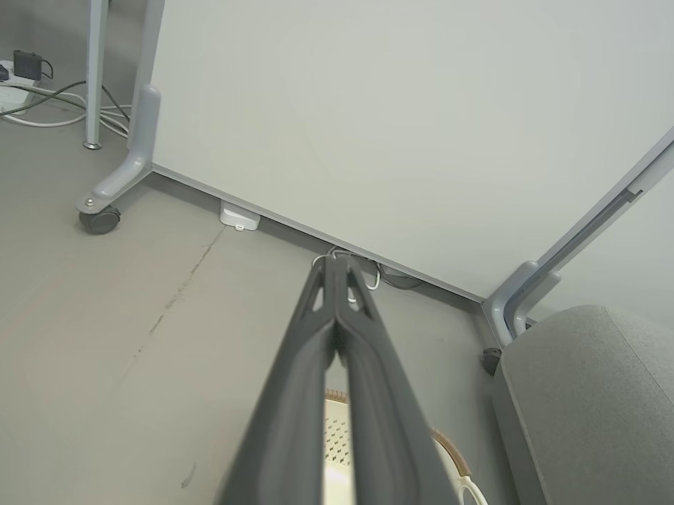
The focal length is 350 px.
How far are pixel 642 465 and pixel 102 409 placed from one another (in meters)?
0.691

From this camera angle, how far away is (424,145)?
2.264 ft

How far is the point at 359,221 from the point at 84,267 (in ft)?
1.793

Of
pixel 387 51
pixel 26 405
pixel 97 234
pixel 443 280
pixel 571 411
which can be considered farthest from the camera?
pixel 443 280

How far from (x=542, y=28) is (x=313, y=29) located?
1.287 feet

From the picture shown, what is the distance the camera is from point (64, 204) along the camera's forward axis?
0.666 meters

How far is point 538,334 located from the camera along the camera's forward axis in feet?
2.116

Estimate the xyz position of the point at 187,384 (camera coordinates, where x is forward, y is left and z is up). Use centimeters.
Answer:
(52.4, 22.6, -20.1)

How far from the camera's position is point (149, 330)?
55.9cm

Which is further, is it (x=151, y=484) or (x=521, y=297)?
(x=521, y=297)

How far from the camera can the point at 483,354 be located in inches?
33.47

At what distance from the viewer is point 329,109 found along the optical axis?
659 millimetres

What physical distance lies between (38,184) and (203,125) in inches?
13.68

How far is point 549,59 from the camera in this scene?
1.894ft

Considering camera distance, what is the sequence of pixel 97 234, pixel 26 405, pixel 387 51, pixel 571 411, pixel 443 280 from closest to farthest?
pixel 26 405 < pixel 571 411 < pixel 387 51 < pixel 97 234 < pixel 443 280

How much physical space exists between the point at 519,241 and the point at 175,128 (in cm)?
82.1

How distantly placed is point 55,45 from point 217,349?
1.273 meters

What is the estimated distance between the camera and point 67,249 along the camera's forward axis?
59.9 cm

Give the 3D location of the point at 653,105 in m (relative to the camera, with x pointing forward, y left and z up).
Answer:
(0.608, -0.607, 0.282)

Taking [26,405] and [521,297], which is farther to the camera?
[521,297]

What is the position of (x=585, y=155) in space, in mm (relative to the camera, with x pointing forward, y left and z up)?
(677, -514, 201)

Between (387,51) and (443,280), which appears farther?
(443,280)

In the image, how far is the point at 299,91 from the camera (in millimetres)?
642
